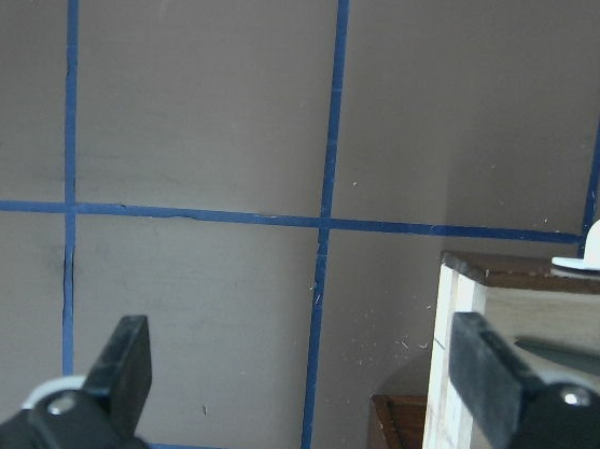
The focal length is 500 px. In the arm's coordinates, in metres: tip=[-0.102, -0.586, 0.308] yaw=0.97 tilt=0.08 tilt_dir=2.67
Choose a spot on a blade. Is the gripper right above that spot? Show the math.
Blade: pixel (574, 359)
Going straight down, the gripper lands at: (287, 197)
Gap right in the picture: about 0.202 m
Gap up in the picture: about -0.105 m
Picture right, in the arm's axes = (cos(yaw), sin(yaw)) = (cos(0.97), sin(0.97)) = (0.565, 0.825)
Picture up, in the arm's axes = (-sin(yaw), cos(yaw)) = (-0.825, 0.565)
Move = gap right * picture right + gap up * picture up = 0.202 * (0.565, 0.825) + (-0.105) * (-0.825, 0.565) = (0.201, 0.107) m
Goal = tip + move = (-0.102, -0.586) + (0.201, 0.107) = (0.099, -0.479) m
Length of the move = sqrt(0.201^2 + 0.107^2) = 0.228 m
Lined up (within 0.02 m)? 0.228 >= 0.02, so no
